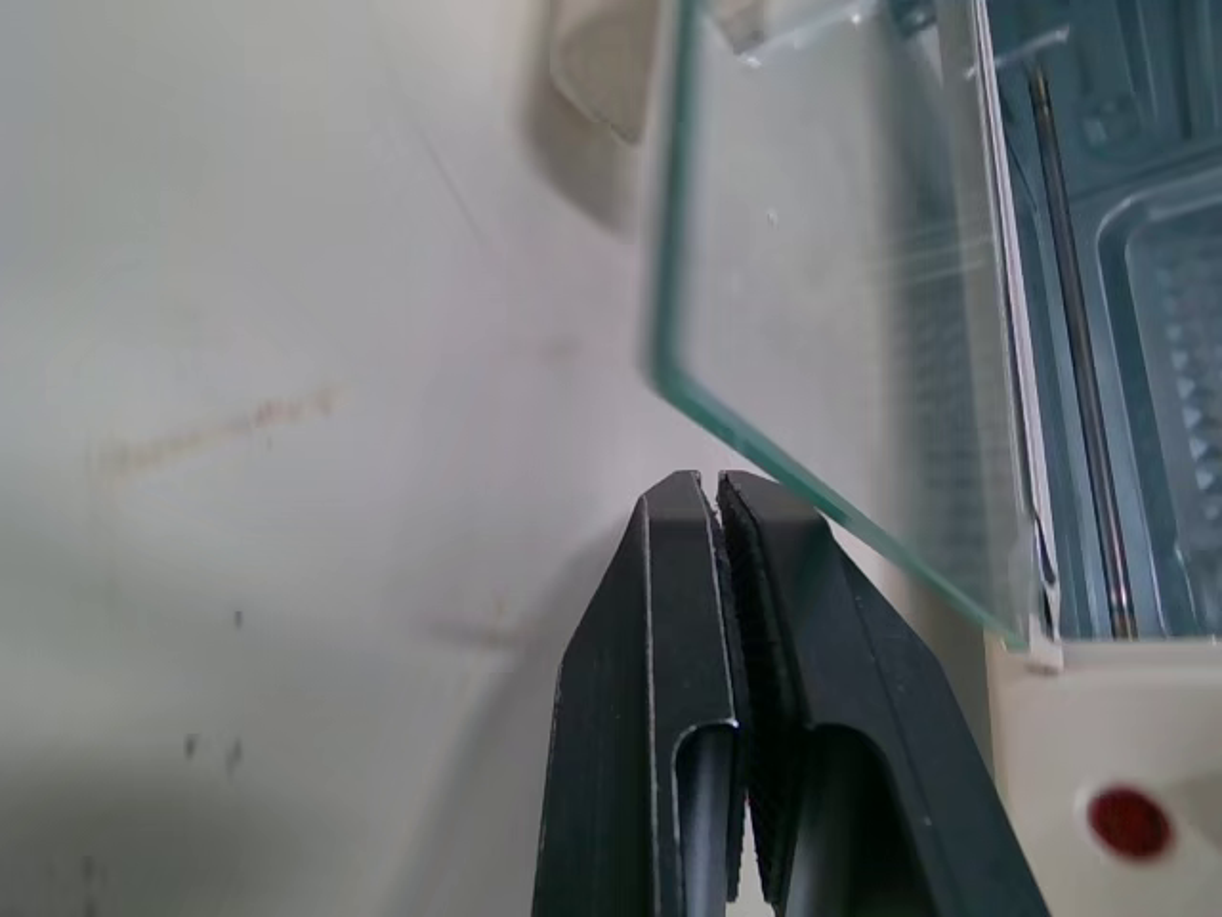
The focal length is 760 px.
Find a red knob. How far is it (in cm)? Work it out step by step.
Pixel: (1127, 822)
Edge pixels: (1104, 844), (1156, 802)
Span in pixels = √((1156 − 1104)² + (844 − 802)²) = 67 px
Real span ≈ 1.3 cm
Distance = focal length × real span / span in pixels = 760 × 1.3 / 67 = 14.7 cm
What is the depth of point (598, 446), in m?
0.111
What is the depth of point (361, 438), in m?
0.083
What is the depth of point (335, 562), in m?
0.078
